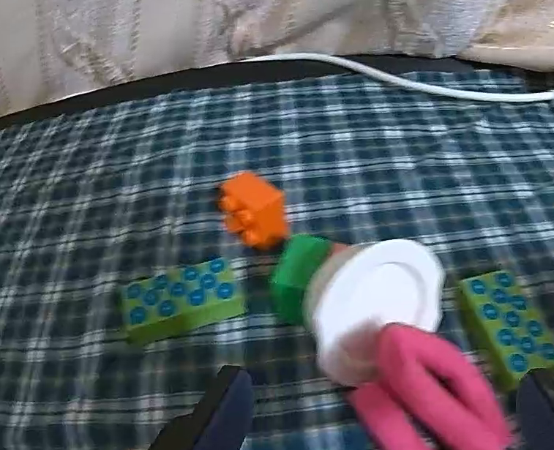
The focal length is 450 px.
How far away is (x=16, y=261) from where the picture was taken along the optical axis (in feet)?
0.901

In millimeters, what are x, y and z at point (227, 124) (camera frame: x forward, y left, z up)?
(361, 42, 81)

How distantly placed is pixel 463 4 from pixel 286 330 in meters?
0.305

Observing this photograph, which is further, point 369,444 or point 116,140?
point 116,140

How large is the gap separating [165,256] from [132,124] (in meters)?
0.170

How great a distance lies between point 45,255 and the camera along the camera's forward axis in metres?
0.275

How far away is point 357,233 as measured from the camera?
0.854 ft

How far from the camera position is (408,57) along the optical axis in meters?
0.414

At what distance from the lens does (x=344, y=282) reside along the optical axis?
16.8 centimetres

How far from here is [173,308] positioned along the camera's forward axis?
21.7cm

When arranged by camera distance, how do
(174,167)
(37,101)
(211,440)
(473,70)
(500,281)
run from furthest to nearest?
(37,101) → (473,70) → (174,167) → (500,281) → (211,440)

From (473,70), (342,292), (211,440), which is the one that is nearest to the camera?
(211,440)

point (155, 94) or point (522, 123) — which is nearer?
point (522, 123)

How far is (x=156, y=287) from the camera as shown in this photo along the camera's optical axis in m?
0.227

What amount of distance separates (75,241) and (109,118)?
158 millimetres

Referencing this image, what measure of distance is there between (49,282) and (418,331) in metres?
0.220

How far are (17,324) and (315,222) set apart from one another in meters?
0.196

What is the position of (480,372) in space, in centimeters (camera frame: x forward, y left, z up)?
(18.6, -9.3, -6.9)

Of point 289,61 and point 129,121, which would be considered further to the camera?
point 289,61

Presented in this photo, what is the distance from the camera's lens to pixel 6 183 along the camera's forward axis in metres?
0.344

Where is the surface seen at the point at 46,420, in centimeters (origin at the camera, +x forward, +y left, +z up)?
(19.1, 12.2, -9.2)

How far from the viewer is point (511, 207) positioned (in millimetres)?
264
